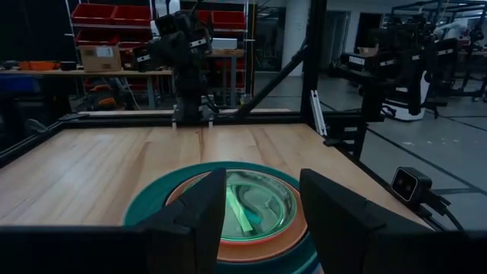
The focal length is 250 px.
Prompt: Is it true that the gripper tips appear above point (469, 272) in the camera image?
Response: Yes.

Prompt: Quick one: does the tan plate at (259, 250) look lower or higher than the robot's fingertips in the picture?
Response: The tan plate at (259, 250) is lower in the picture.

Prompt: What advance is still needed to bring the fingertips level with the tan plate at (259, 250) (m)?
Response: That'd be 0.110 m.

